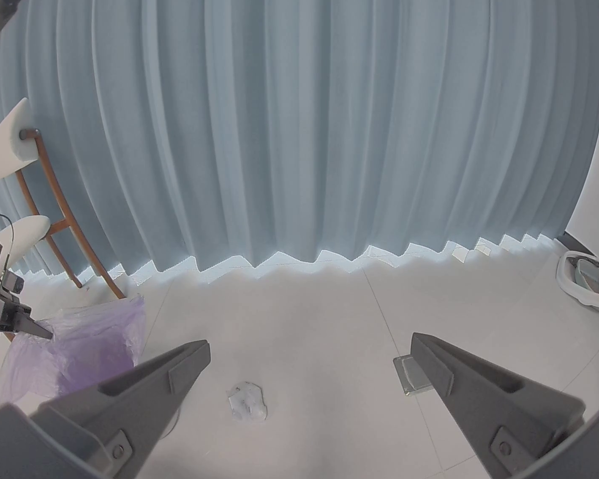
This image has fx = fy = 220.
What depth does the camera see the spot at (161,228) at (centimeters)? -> 76.5cm.
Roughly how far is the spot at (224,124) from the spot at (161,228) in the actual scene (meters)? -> 0.460m.
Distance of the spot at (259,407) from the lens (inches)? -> 17.1in.
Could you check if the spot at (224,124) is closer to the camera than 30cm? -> Nope.
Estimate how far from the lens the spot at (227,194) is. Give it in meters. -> 0.747m.
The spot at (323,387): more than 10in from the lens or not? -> Yep.
